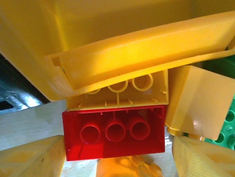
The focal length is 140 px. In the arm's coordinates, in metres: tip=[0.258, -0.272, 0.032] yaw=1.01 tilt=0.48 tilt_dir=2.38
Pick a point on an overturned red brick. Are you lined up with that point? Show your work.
Overturned red brick: pixel (114, 132)
Spot straight below the gripper: (119, 133)
Gap right in the picture ≈ -0.003 m
Gap up in the picture ≈ -0.001 m
Picture right, in the arm's axes = (cos(yaw), sin(yaw)) = (cos(1.01), sin(1.01)) = (0.532, 0.847)
Picture up, in the arm's axes = (-sin(yaw), cos(yaw)) = (-0.847, 0.532)
Move = gap right × picture right + gap up × picture up = -0.003 × (0.532, 0.847) + (-0.001) × (-0.847, 0.532) = (-0.001, -0.003) m
Target = tip + move = (0.258, -0.272) + (-0.001, -0.003) = (0.257, -0.275) m
Distance to move = √((-0.001)² + (-0.003)²) = 0.003 m
Lined up (within 0.02 m)? 0.003 < 0.02, so yes
